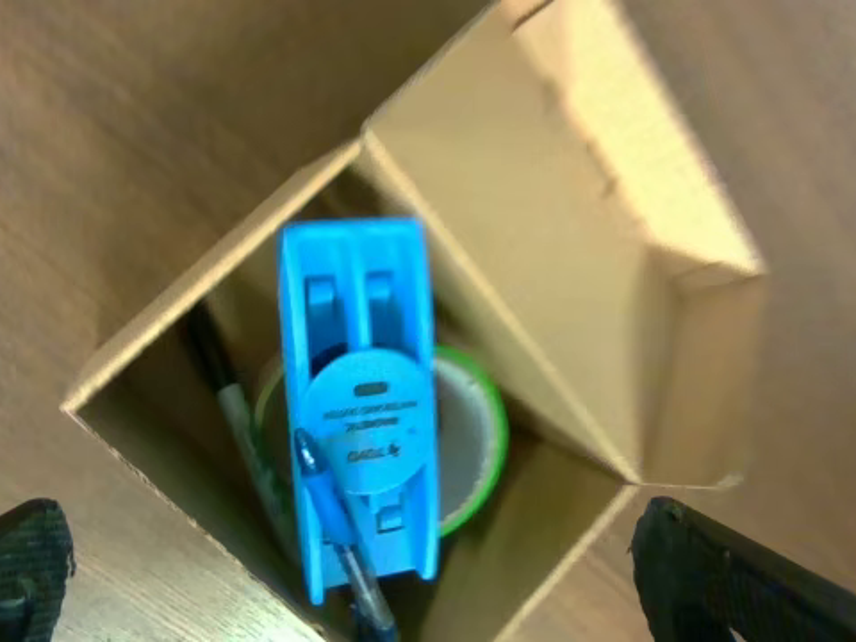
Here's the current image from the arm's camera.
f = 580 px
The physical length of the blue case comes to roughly 134 millimeters.
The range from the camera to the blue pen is 206 millimeters.
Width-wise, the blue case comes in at 54 millimeters.
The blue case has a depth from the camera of 206 millimeters.
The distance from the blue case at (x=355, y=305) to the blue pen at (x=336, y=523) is 78 millimeters.
